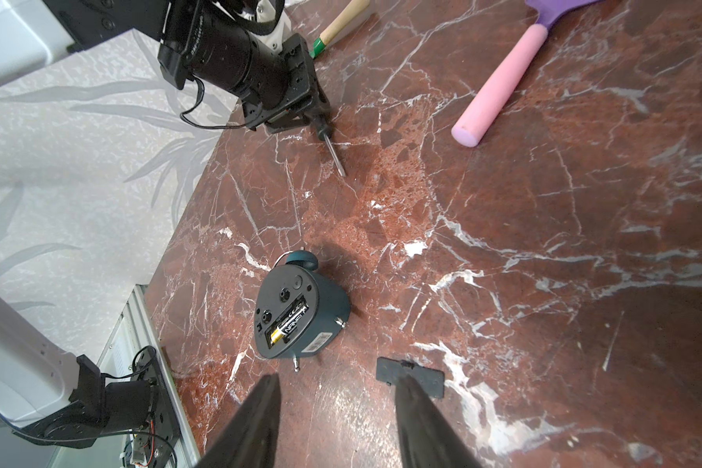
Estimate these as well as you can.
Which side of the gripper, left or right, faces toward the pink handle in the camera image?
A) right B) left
A)
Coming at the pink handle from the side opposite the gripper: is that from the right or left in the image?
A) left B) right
B)
